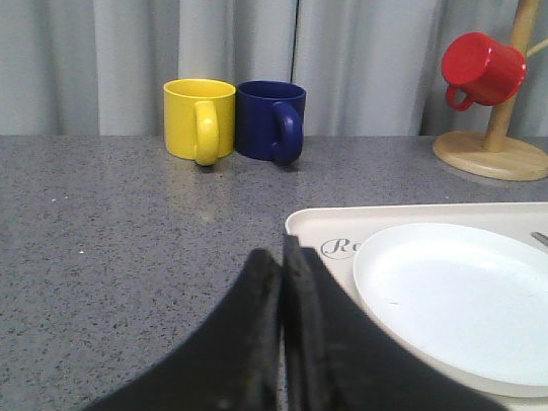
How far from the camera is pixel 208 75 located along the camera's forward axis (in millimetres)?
650

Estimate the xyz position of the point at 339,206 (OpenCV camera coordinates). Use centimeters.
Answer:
(7.0, 0.0, 52.5)

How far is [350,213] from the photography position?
497 millimetres

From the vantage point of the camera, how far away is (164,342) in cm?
33.8

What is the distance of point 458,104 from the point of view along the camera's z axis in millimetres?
615

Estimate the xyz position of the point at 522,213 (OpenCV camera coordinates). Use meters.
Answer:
(0.262, 0.008, 0.526)

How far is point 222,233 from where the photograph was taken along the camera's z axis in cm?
46.4

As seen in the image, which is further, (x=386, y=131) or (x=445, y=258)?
(x=386, y=131)

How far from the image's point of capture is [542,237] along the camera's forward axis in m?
0.486

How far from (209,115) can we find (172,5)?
17.5 centimetres

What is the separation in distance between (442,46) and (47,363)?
613mm

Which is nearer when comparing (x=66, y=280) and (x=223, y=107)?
(x=66, y=280)

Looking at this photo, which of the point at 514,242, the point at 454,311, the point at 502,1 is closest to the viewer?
the point at 454,311

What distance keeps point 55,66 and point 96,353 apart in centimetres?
45.1

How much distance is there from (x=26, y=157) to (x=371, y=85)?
17.94 inches

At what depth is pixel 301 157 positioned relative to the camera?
0.641 m

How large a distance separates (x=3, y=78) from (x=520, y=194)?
0.638 meters

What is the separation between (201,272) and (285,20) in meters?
0.372

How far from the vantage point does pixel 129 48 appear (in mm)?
620

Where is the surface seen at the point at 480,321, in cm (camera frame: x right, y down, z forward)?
(15.2, 8.5, 37.4)

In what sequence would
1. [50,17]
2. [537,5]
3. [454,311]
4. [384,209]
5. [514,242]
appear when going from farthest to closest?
[50,17] → [537,5] → [384,209] → [514,242] → [454,311]

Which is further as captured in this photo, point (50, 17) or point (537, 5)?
point (50, 17)

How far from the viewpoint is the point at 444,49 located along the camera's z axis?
2.256ft
